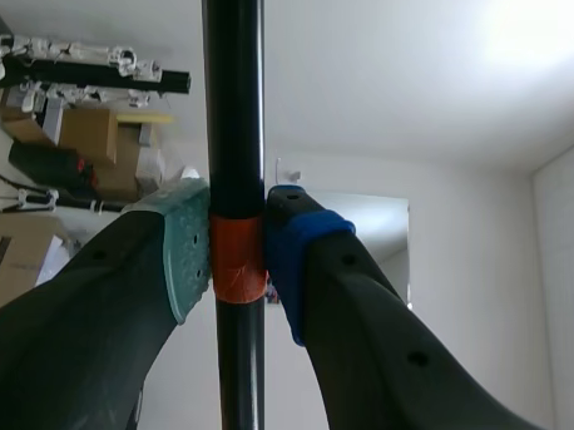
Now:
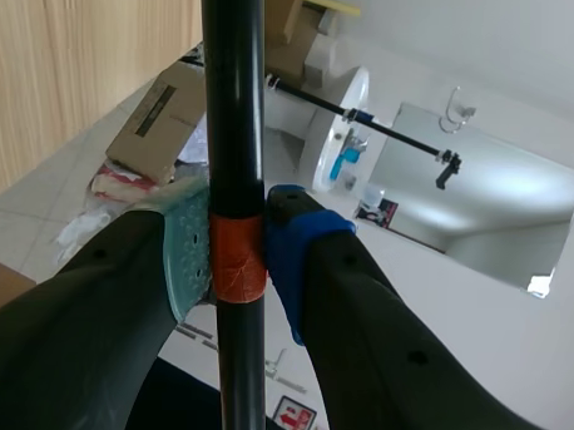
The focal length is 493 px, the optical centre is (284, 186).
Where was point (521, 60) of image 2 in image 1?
[318, 123]
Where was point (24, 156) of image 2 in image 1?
out of view
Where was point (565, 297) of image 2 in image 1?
[426, 306]
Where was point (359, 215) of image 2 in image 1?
hidden
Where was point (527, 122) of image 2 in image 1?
[344, 170]
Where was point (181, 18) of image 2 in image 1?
out of view
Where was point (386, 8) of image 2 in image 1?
[193, 110]
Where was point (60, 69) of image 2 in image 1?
out of view
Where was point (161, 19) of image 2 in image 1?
out of view
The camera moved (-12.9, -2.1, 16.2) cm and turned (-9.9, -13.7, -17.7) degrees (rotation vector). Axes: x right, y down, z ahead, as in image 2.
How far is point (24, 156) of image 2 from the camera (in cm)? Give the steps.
Same point in image 1: out of view, so can't triangulate
Depth by eye ≈ 28.3 cm
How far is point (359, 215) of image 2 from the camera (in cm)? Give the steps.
Same point in image 1: hidden, so can't triangulate
Depth by eye ≈ 236.2 cm
